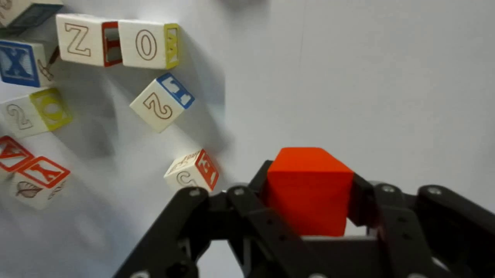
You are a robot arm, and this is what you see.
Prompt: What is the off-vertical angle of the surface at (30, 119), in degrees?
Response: ~89°.

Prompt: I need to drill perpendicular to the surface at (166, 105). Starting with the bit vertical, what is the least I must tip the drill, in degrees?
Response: ~1°.

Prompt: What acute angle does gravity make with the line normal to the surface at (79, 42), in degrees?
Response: ~3°.

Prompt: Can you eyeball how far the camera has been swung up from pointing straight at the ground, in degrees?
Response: ~25°.

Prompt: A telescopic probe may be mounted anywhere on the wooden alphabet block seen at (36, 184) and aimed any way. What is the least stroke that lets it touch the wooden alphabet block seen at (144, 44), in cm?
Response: ~13.9 cm.

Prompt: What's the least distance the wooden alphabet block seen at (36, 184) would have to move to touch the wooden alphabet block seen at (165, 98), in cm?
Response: ~11.5 cm.

